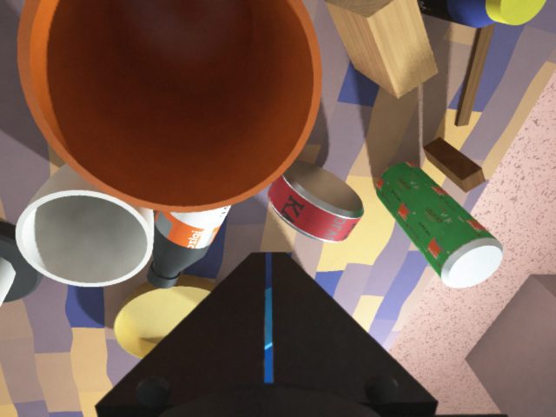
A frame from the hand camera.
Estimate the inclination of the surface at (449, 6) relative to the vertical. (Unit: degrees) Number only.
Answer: 0
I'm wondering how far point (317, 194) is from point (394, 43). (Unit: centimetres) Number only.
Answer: 12.3
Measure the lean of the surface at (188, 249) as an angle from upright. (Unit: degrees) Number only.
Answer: 82
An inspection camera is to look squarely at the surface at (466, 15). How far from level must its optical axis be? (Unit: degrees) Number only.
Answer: 22
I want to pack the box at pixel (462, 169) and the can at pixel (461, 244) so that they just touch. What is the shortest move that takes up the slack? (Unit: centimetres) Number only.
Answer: 1.1
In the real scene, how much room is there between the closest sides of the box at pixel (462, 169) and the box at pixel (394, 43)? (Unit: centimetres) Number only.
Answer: 11.5
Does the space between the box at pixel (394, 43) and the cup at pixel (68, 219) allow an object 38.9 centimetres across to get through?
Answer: No
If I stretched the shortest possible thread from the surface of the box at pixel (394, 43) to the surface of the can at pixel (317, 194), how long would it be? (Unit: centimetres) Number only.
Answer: 9.3
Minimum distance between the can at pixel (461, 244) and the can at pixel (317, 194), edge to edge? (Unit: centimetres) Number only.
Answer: 3.6
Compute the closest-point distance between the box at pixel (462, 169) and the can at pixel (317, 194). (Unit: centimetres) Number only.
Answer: 8.6
